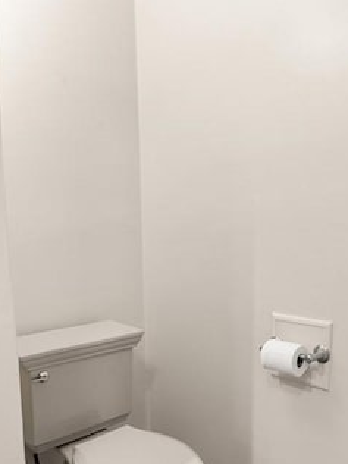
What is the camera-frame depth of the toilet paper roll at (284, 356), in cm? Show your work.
Opposite edges: (260, 363), (309, 363)
Real size parallel to the image plane ≈ 15.1 cm
Apparent size = 309 - 260 = 49 px
Focal length ≈ 480 px
Distance = focal length * real size / apparent size = 480 * 15.1 / 49 = 147.9 cm
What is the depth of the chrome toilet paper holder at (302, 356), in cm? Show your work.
Opposite edges: (259, 348), (329, 359)
Real size parallel to the image plane ≈ 22.2 cm
Apparent size = sqrt((329 - 259)^2 + (359 - 348)^2) = 71 px
Distance = focal length * real size / apparent size = 480 * 22.2 / 71 = 150.1 cm
